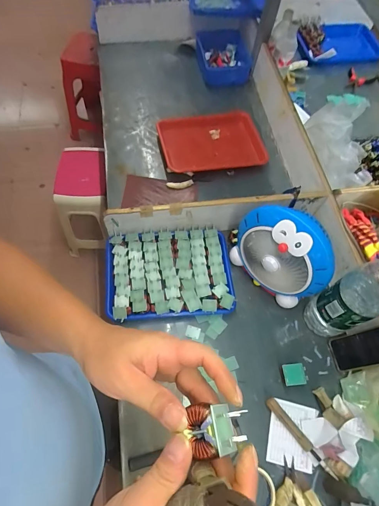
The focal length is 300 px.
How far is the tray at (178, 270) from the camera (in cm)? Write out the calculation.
Edges: (105, 275), (231, 275)
Real span ≈ 34.2 cm
Span in the image = 231 - 105 = 126 px
Depth = focal length × real span / span in the image = 300 × 34.2 / 126 = 81.4 cm
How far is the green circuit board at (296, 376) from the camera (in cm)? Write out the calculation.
Edges: (282, 376), (307, 376)
Real span ≈ 5.6 cm
Span in the image = 307 - 282 = 25 px
Depth = focal length × real span / span in the image = 300 × 5.6 / 25 = 67.2 cm
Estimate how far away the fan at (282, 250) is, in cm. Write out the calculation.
Edges: (246, 214), (326, 287)
Real span ≈ 26.2 cm
Span in the image = √((326 - 246)² + (287 - 214)²) = 108 px
Depth = focal length × real span / span in the image = 300 × 26.2 / 108 = 72.8 cm
